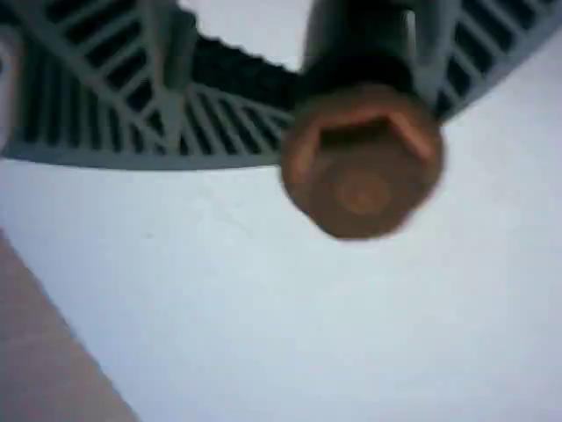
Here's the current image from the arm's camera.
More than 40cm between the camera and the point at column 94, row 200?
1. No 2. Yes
1
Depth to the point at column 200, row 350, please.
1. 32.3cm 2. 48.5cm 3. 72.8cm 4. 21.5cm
4
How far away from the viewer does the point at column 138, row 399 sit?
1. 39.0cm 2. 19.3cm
2
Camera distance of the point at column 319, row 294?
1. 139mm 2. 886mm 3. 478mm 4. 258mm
4
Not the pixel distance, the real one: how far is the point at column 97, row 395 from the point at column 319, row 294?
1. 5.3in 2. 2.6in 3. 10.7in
1
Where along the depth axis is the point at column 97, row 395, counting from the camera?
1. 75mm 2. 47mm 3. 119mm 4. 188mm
4
